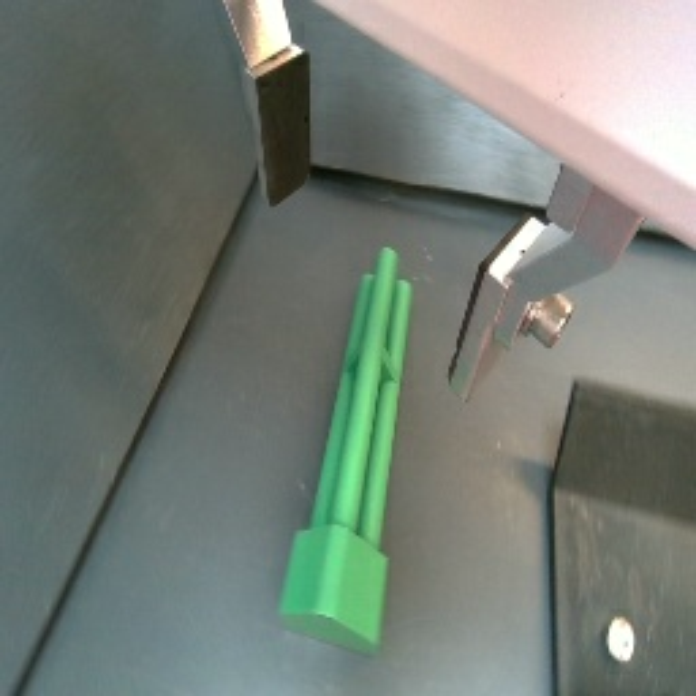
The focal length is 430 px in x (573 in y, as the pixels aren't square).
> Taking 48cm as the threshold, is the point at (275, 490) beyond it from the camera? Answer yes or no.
No
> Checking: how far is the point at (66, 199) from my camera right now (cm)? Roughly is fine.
Around 21cm
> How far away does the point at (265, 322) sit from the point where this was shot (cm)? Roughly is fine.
Around 26cm
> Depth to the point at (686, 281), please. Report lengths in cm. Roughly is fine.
Around 26cm
